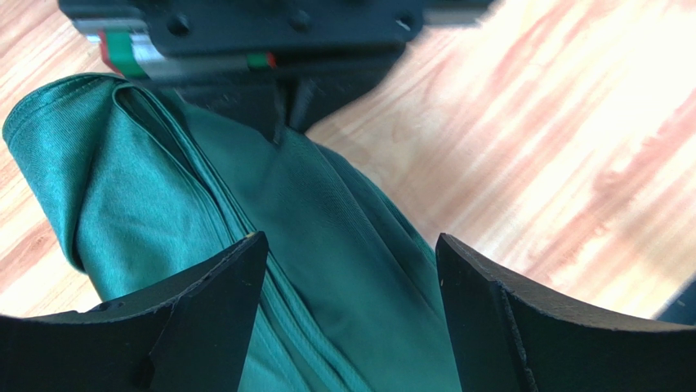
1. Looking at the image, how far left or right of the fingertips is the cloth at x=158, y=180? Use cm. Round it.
left 10 centimetres
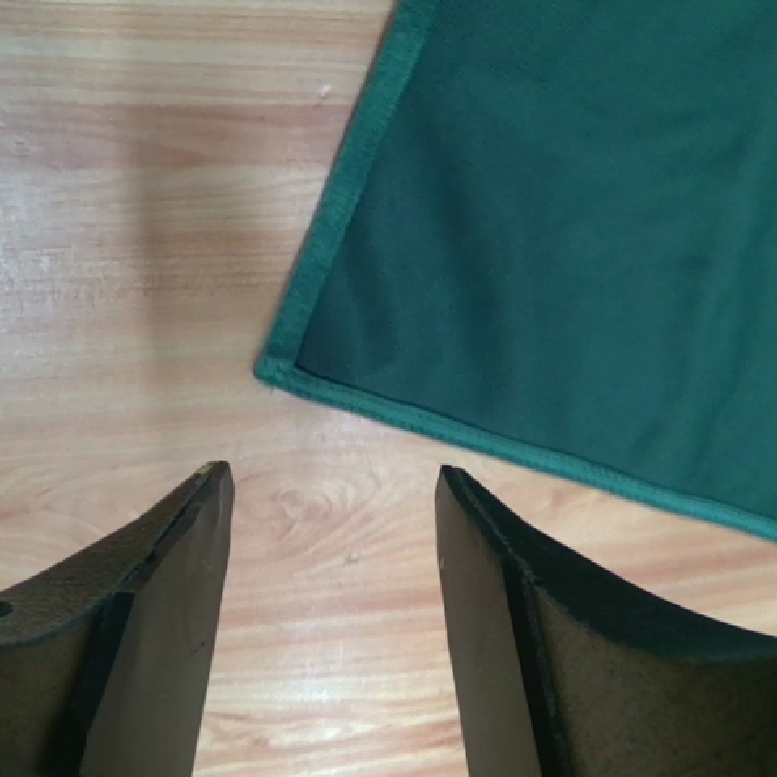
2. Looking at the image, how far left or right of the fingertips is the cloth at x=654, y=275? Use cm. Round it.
right 9 centimetres
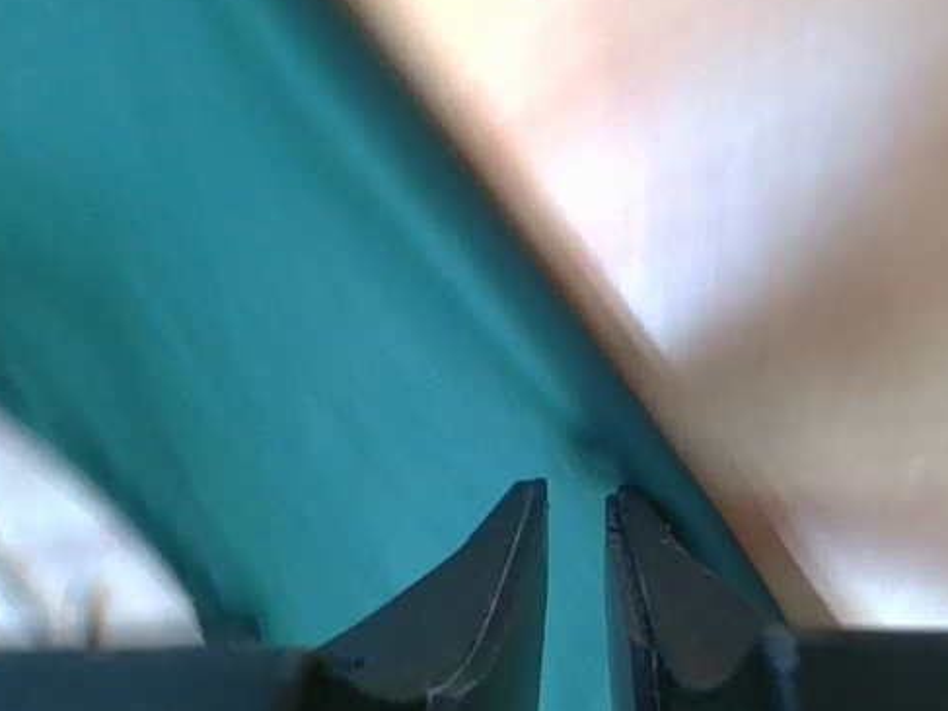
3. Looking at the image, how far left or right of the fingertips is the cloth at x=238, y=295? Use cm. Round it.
left 8 centimetres
